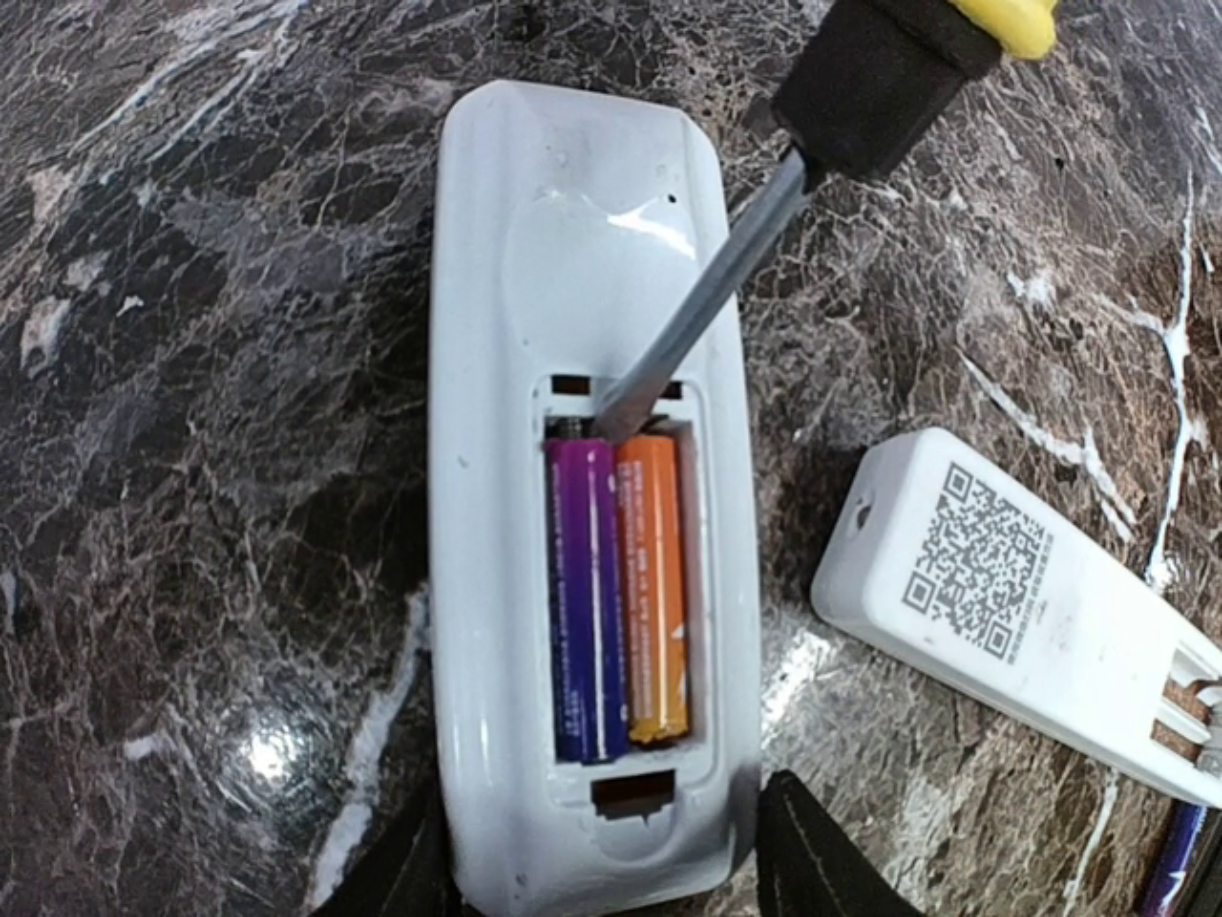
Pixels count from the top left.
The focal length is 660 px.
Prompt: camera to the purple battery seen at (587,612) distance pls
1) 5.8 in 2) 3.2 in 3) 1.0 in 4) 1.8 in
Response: 2

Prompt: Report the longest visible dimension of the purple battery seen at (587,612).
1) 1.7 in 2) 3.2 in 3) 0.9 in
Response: 1

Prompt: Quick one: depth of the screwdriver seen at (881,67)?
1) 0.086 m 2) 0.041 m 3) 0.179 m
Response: 2

